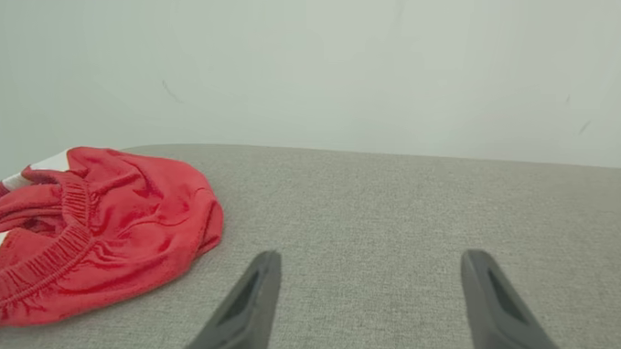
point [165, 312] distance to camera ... 26 cm
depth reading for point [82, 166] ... 40 cm
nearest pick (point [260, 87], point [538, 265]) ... point [538, 265]
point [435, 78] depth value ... 61 cm
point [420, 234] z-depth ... 31 cm
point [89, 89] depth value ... 70 cm
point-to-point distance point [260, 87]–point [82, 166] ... 30 cm
